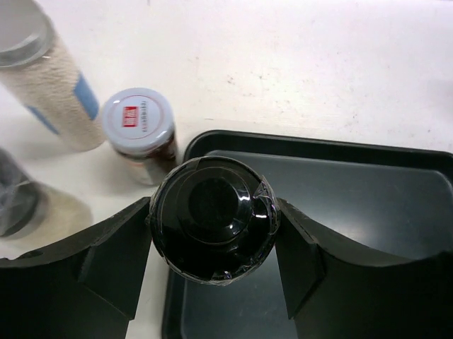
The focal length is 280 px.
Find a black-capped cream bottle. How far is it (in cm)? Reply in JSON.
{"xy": [214, 244], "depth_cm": 11.3}
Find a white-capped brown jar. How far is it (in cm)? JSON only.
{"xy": [139, 131], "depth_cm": 22.7}
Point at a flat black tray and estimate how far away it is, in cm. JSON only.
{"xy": [368, 191], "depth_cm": 32.3}
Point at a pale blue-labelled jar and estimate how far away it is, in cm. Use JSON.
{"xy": [53, 81], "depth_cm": 22.3}
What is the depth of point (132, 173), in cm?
28.2
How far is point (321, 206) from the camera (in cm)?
31.3
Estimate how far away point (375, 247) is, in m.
0.299
